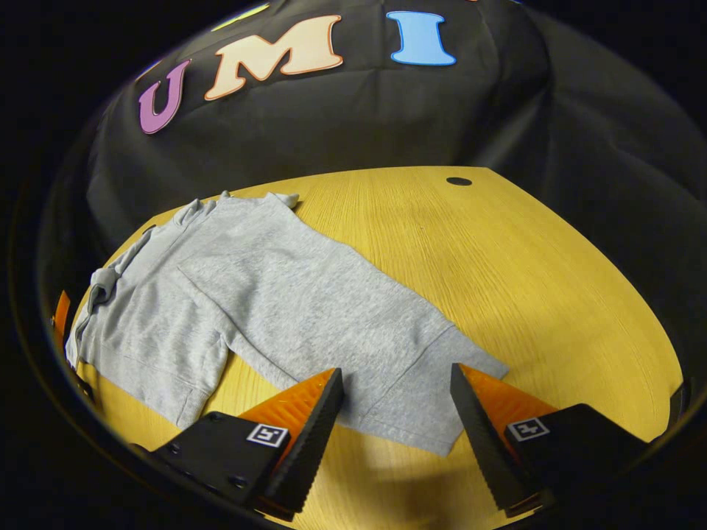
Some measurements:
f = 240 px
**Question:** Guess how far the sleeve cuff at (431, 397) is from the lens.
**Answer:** roughly 131 mm

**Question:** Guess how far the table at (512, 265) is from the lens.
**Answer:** roughly 234 mm

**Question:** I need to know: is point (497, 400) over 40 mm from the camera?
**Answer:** yes

